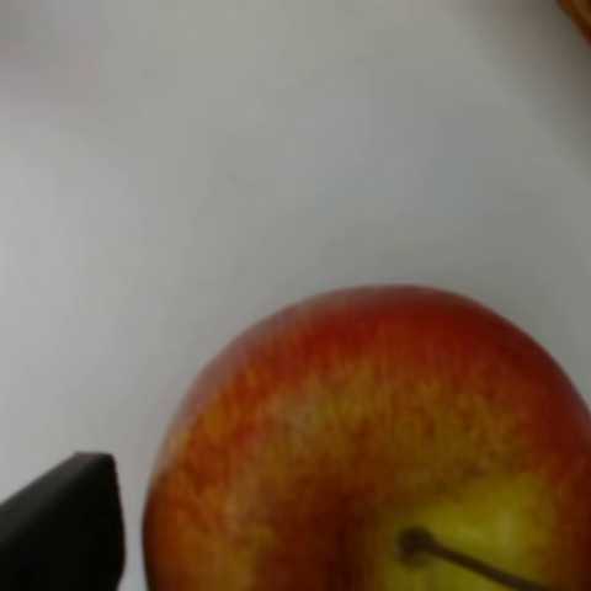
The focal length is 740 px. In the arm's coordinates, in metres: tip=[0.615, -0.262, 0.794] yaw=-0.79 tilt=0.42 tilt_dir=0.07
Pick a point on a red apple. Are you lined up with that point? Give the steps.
Red apple: pixel (373, 413)
Where the gripper would land: (422, 491)
Offset right in the image: about -0.011 m
Offset up in the image: about 0.017 m
Image right, in the arm's axes = (cos(yaw), sin(yaw)) = (cos(-0.79), sin(-0.79)) = (0.704, -0.710)
Image up, in the arm's axes = (-sin(yaw), cos(yaw)) = (0.710, 0.704)
Move = offset right * image right + offset up * image up = -0.011 * (0.704, -0.710) + 0.017 * (0.710, 0.704) = (0.004, 0.020) m
Target = tip + move = (0.615, -0.262) + (0.004, 0.020) = (0.619, -0.242) m
Distance to move = sqrt(0.004^2 + 0.020^2) = 0.02040 m
Lined up (within 0.02 m)? 0.02040 >= 0.02, so no
